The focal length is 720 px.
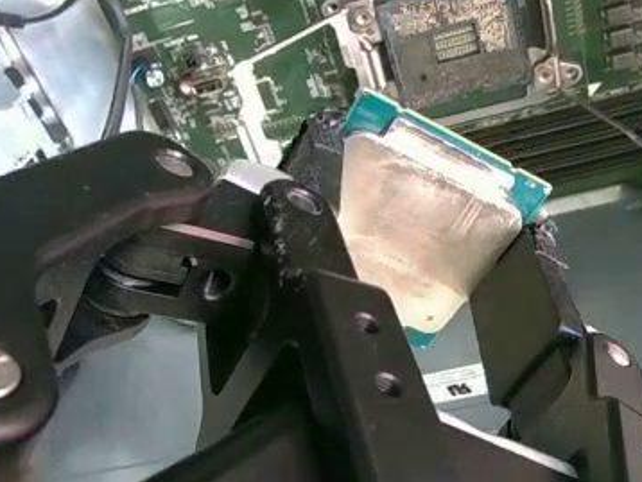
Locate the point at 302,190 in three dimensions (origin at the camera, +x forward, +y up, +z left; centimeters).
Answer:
(11.6, 0.8, 0.3)

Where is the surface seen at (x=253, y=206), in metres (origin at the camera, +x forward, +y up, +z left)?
(0.115, 0.005, 0.011)

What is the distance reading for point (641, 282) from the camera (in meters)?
0.289

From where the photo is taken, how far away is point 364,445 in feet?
0.225

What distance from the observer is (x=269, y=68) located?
1.059 ft

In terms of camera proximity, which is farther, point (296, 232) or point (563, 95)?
point (563, 95)

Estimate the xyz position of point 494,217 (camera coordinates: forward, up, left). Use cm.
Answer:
(14.5, 0.5, -3.6)

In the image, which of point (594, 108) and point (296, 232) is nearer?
point (296, 232)

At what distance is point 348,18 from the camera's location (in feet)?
0.988

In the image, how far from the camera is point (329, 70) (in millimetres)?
320

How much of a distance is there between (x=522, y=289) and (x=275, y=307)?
0.062 metres

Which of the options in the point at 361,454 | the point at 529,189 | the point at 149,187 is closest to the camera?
the point at 361,454

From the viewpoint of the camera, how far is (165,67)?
0.326 metres

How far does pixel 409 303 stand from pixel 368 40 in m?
0.176

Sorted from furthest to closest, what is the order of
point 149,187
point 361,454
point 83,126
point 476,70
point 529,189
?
point 83,126, point 476,70, point 529,189, point 149,187, point 361,454

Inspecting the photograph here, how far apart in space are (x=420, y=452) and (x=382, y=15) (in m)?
0.257

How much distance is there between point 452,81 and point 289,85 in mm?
74

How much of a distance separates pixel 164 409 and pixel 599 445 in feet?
0.829

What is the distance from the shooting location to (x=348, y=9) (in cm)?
29.9

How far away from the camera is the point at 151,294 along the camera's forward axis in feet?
0.337

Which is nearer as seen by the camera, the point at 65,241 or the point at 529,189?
the point at 65,241

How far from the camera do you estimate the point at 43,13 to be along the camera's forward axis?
329 millimetres
